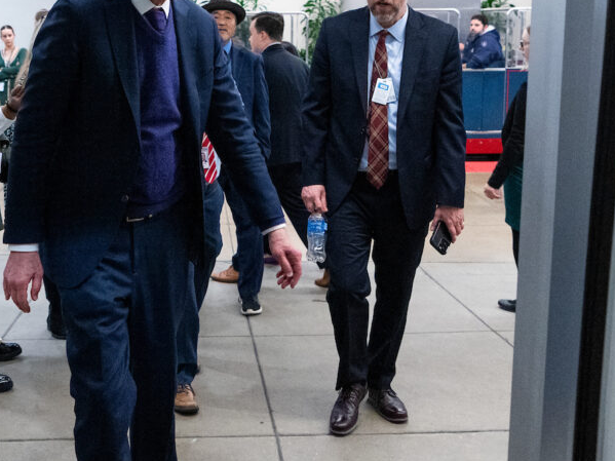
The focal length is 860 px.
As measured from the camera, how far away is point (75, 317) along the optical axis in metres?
2.44

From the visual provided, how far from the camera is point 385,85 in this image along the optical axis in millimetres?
3943

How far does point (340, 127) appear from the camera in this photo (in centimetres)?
398

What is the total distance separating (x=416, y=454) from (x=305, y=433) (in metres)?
0.50

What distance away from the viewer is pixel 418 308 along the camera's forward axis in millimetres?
6099

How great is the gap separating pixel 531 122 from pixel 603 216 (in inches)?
34.4

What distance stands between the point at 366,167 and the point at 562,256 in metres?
2.10

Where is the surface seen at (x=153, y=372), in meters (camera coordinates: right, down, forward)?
(-0.49, 0.44, 2.71)

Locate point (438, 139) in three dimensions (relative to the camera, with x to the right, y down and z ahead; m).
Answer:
(0.56, -0.41, 3.96)

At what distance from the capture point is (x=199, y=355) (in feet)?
16.8

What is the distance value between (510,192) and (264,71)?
5.71 ft

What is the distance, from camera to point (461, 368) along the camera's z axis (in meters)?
5.04

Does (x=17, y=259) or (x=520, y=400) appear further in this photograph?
(x=17, y=259)

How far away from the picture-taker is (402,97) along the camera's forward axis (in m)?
3.88

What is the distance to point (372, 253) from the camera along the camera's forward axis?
4322mm

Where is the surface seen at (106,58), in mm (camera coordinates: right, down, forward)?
(-575, -493, 2383)

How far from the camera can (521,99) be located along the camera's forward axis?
491cm

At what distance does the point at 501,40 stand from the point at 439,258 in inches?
350

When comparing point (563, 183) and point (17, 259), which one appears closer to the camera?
point (563, 183)

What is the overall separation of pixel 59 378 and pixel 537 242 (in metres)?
3.31
